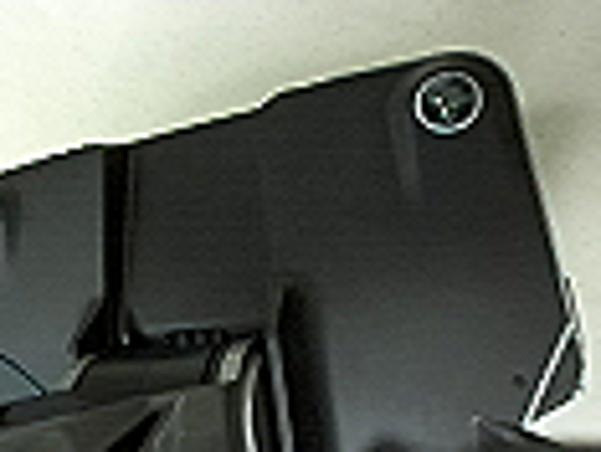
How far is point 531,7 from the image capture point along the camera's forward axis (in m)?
0.65

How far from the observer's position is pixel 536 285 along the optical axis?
0.38 metres

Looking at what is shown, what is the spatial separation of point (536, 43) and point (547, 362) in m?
0.46

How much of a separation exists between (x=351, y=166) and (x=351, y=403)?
0.20 meters

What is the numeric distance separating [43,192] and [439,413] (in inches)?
18.66

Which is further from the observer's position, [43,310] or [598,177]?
[598,177]

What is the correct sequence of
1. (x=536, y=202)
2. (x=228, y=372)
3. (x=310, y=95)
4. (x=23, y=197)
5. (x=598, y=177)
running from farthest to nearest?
(x=598, y=177)
(x=23, y=197)
(x=310, y=95)
(x=536, y=202)
(x=228, y=372)

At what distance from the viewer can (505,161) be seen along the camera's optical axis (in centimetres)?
40.1

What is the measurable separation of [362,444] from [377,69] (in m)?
0.33

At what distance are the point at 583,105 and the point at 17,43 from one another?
99.3 centimetres

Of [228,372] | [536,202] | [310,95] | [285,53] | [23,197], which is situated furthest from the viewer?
[285,53]

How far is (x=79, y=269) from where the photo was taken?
0.48 meters

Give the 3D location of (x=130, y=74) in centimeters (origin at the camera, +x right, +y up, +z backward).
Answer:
(-31.0, 27.8, -82.4)

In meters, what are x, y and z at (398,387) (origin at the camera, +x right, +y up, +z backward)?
(0.079, -0.132, -0.388)

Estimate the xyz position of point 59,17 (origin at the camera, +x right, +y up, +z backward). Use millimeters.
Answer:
(-476, 412, -873)

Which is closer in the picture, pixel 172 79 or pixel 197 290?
pixel 197 290

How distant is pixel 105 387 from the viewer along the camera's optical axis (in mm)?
350

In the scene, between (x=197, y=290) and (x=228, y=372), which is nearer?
(x=228, y=372)

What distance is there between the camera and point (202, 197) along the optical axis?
0.50 meters

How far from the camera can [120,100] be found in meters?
0.82

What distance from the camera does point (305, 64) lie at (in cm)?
75.4

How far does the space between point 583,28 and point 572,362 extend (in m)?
0.47

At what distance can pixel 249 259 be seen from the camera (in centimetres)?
46.6
